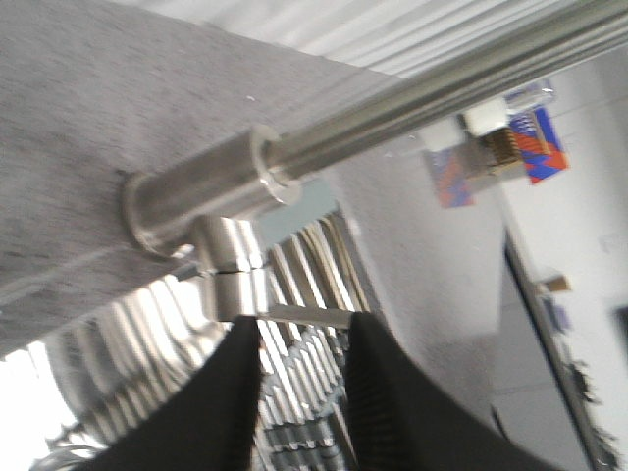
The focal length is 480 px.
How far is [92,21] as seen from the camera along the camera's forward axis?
0.293 metres

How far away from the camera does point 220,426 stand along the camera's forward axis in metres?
0.069

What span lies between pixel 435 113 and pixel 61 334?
0.190 m

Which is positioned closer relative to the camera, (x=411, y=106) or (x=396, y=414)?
(x=396, y=414)

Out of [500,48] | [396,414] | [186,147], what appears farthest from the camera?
[186,147]

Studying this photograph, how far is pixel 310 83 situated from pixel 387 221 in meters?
0.222

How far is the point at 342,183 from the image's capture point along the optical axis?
0.596 metres

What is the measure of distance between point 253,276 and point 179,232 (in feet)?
0.147

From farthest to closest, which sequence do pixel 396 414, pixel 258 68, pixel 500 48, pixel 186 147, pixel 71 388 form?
pixel 258 68 → pixel 186 147 → pixel 71 388 → pixel 500 48 → pixel 396 414

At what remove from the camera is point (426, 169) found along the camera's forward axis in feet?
3.486

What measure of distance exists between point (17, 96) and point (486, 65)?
8.37 inches

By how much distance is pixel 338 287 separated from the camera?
52.1cm

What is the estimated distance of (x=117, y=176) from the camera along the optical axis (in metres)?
0.273

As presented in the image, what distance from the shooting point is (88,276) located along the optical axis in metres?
0.237

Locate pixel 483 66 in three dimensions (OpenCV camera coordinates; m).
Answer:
(0.071, -0.058, 0.190)

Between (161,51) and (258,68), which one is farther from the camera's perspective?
(258,68)

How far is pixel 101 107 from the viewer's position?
279 millimetres

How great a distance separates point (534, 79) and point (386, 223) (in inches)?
19.67

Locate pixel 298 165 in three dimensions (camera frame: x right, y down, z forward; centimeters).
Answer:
(-0.2, -2.3, 22.5)

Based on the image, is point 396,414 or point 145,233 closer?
point 396,414

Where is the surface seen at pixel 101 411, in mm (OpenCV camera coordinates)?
(-99, 98, 241)

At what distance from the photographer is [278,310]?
287 mm

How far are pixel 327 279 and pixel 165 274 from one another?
10.12 inches
